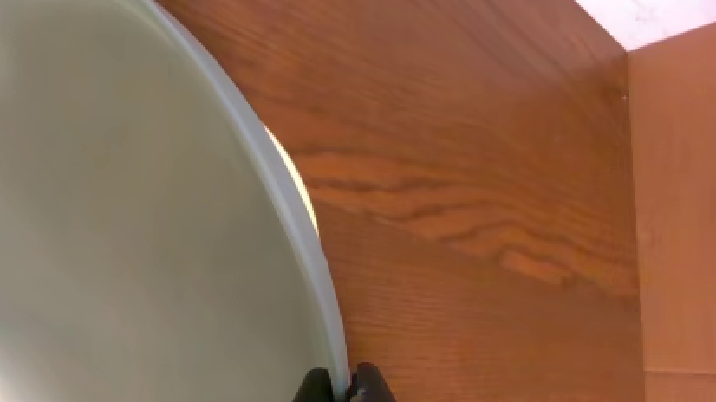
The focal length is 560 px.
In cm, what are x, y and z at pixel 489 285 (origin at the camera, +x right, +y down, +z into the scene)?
(10.8, 7.0, 47.2)

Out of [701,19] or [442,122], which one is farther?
[701,19]

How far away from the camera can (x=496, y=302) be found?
0.473 meters

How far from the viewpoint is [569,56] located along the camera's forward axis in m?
0.648

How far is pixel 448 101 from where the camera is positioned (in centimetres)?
47.7

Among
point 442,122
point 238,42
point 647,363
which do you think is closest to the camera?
point 238,42

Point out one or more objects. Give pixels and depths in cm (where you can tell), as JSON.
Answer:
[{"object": "brown bench", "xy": [474, 156], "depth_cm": 48.9}, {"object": "pale plate", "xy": [39, 243]}]

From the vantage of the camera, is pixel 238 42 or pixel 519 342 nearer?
pixel 238 42

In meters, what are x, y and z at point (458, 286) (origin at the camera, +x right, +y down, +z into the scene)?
(0.078, 0.067, 0.443)

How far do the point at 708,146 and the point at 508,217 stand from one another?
12.08 inches

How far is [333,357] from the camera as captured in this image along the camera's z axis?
0.086 meters

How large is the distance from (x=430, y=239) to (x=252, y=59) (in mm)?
188

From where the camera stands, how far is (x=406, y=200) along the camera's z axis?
0.422m

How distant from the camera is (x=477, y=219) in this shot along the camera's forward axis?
477 millimetres

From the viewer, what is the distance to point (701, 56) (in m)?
0.687

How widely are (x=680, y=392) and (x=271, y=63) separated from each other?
54.6 cm

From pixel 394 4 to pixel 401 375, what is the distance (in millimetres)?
285

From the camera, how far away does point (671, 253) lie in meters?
0.644
